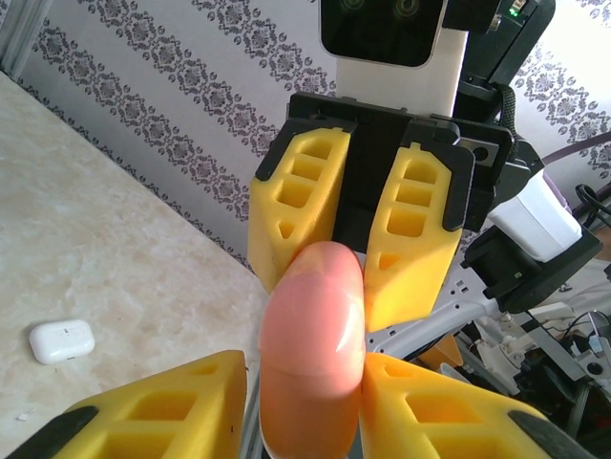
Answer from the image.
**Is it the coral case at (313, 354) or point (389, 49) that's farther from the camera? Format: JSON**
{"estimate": "point (389, 49)"}

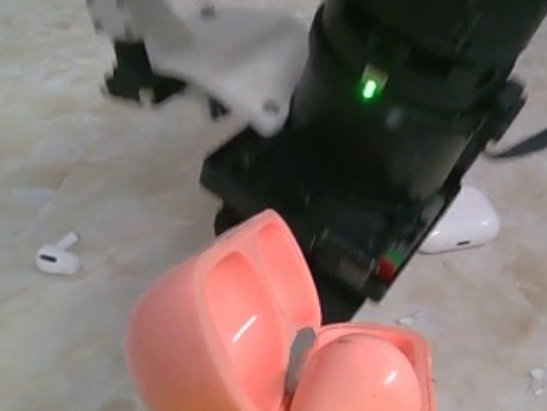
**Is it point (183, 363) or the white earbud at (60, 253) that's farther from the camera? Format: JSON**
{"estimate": "white earbud at (60, 253)"}

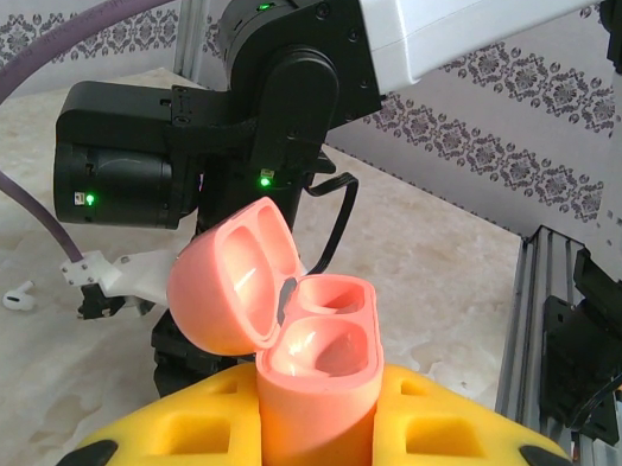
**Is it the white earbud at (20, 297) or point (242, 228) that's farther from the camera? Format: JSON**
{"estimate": "white earbud at (20, 297)"}

